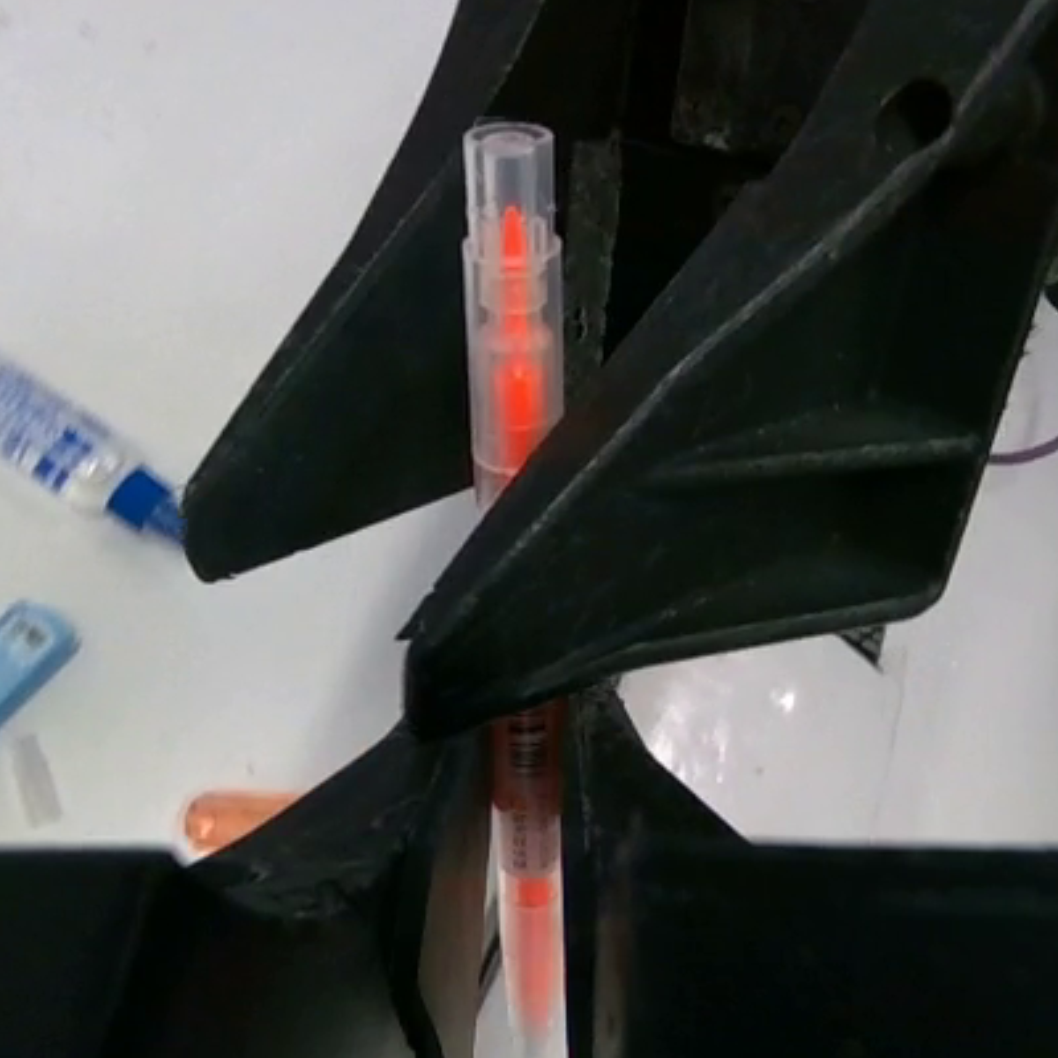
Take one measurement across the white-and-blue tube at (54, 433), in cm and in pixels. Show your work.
Physical size ≈ 3.4 cm
Edges: (26, 475), (75, 403)
Size in pixels = √((75 − 26)² + (475 − 403)²) = 87 px
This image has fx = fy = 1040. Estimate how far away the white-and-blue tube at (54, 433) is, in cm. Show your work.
Distance = focal length × physical size ÷ size in pixels = 1040 × 3.4 ÷ 87 = 40.6 cm
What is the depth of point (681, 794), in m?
0.09
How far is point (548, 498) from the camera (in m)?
0.10
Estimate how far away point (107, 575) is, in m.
0.41
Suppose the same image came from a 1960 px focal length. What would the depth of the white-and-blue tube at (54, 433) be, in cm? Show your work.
Distance = focal length × physical size ÷ size in pixels = 1960 × 3.4 ÷ 87 = 76.6 cm
